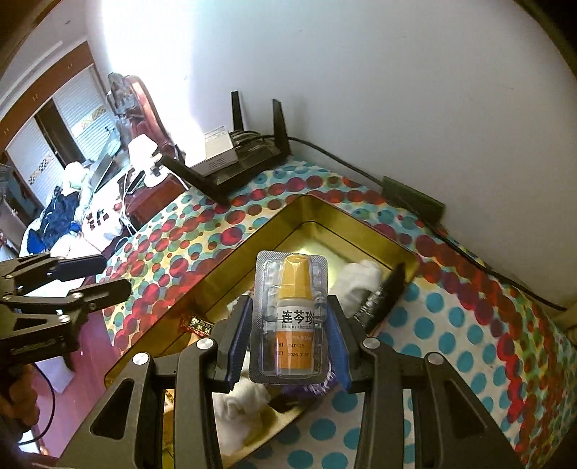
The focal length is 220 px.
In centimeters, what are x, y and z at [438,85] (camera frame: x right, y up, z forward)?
(15.4, 16.2, 14.1)

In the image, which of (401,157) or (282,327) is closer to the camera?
(282,327)

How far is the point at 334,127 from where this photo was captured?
29.5 centimetres

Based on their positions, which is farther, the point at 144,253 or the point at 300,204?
the point at 144,253

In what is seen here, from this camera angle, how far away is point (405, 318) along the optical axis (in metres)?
0.199

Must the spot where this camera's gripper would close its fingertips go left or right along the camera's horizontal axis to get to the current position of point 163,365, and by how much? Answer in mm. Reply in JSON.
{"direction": "left", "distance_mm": 48}

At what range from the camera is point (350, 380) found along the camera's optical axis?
0.209 ft

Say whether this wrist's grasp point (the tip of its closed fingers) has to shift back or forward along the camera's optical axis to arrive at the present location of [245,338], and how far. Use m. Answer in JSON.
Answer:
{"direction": "back", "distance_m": 0.038}

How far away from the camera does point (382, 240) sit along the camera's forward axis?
0.205 m

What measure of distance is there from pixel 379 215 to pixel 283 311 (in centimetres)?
23.0

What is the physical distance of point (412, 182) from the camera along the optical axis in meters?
0.257

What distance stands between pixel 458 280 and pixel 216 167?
15.22 inches

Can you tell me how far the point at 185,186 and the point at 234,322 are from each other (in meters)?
0.968

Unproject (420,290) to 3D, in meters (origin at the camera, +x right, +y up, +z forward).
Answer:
(0.148, -0.051, 0.212)

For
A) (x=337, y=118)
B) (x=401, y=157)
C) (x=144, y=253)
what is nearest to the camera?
(x=401, y=157)

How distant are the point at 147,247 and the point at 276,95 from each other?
1.119 ft

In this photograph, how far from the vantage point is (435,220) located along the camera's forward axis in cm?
25.6

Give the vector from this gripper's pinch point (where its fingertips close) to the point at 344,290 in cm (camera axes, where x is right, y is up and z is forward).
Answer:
(4.8, -0.3, 5.6)

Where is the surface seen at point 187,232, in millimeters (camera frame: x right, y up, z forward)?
(-158, 20, 326)

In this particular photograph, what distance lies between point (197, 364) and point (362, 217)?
10.52 inches

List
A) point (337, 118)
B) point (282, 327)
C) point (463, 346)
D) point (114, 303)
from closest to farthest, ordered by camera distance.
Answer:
point (282, 327) → point (114, 303) → point (463, 346) → point (337, 118)

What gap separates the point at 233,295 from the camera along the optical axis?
9.66 inches

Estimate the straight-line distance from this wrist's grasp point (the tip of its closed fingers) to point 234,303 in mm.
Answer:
126

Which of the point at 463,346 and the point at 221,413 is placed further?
the point at 463,346

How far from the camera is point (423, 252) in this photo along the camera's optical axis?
237 millimetres

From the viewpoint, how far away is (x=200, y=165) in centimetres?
32.1

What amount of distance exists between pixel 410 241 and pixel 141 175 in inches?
43.62
